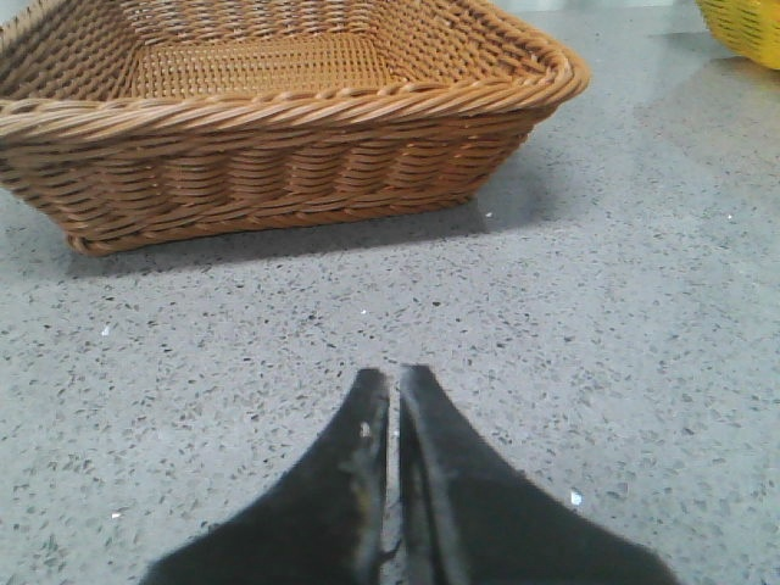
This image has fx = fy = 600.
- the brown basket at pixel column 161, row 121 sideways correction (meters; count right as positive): -0.069
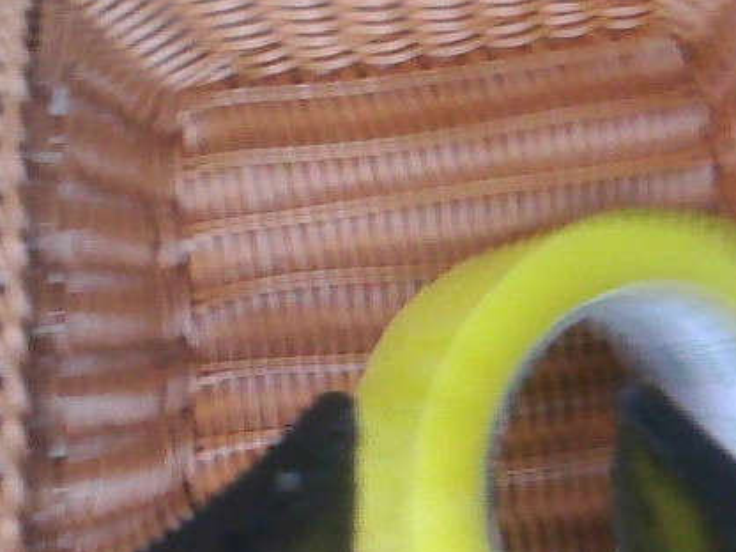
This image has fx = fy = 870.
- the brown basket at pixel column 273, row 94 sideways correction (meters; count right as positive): -0.063
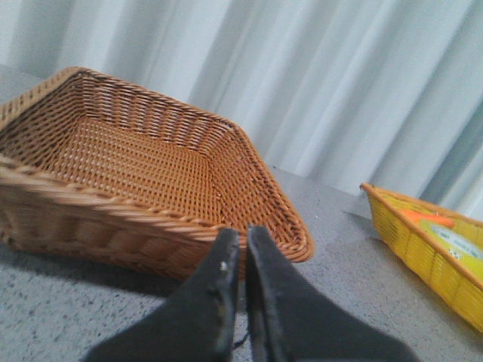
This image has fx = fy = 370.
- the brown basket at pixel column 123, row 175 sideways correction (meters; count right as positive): -0.114
